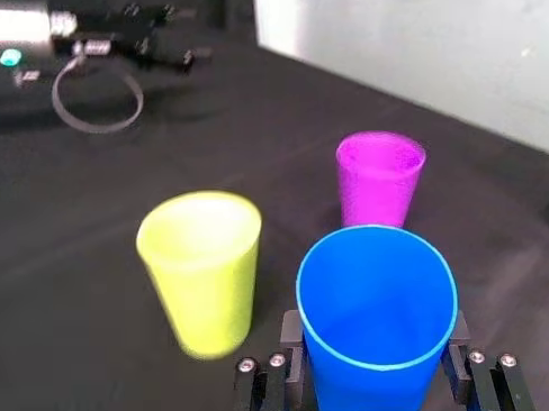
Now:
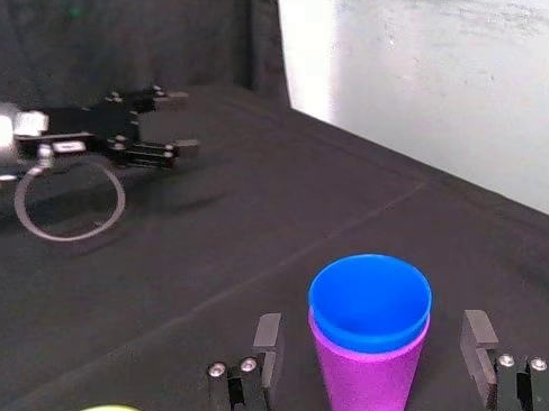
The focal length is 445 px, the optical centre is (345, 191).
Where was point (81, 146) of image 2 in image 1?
[107, 49]
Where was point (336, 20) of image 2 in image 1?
out of view
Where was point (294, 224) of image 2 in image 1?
[289, 132]
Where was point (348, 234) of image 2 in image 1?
[336, 140]
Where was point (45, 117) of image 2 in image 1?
[76, 19]
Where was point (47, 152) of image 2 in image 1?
[80, 51]
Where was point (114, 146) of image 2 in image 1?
[141, 49]
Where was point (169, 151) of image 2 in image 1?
[187, 59]
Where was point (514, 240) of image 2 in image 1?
[470, 147]
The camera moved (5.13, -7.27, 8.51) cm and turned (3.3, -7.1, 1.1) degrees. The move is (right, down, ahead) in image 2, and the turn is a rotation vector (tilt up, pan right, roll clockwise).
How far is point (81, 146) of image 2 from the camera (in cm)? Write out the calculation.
Same point in image 1: (107, 49)
Lens distortion: small
Corrected for the turn = (107, 49) rotated by (-3.3, 7.1, -1.1) degrees = (175, 87)
Parallax in x = 175 - 81 = 94 px
Pixels from centre = 175 - 345 = -170 px
Depth = (focal length * move right - pixels from centre * move ahead) / parallax = (445 * 5.13 - (-170) * 8.51) / 94 = (2282.85 - (-1446.7)) / 94 = 3729.55 / 94 = 39.7 cm
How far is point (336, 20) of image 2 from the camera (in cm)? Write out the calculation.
Same point in image 1: out of view, so can't triangulate
Depth: about 101.1 cm
